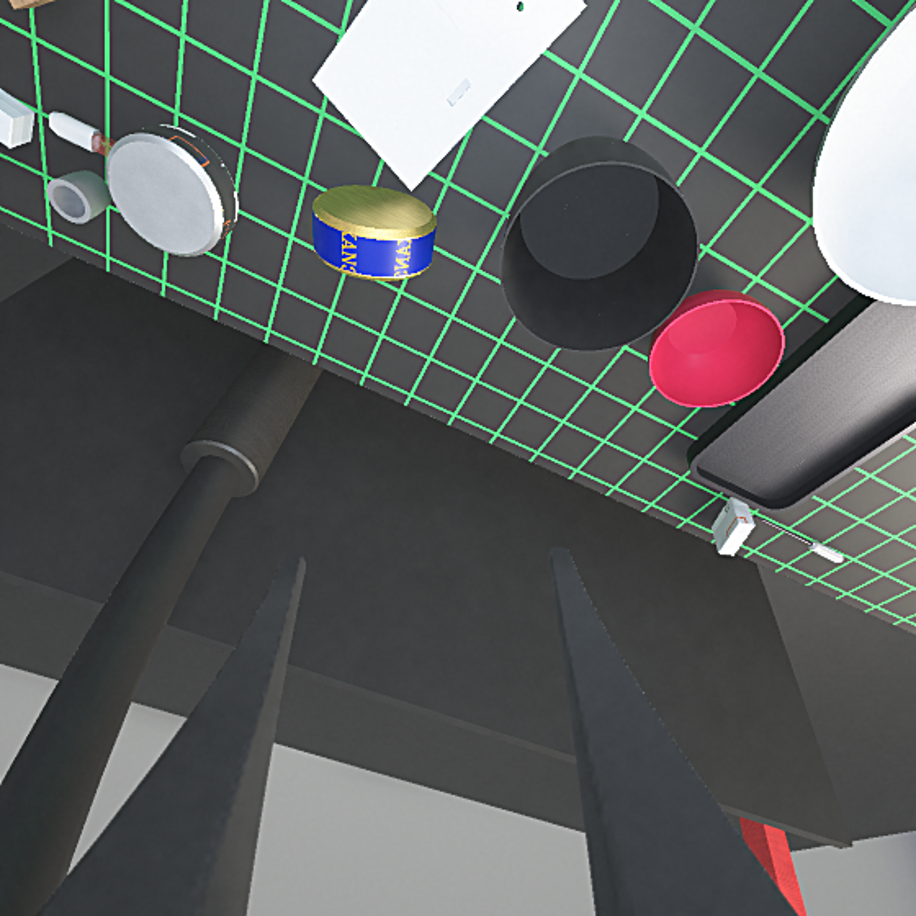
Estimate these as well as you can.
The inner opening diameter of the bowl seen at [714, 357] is 0.090 m.
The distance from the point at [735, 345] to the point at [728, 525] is 0.210 m.
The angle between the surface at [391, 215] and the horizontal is 90°.
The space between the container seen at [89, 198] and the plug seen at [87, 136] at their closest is 0.020 m.
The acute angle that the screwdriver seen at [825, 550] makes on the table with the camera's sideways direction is 27°.
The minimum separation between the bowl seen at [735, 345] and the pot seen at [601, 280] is 0.031 m.
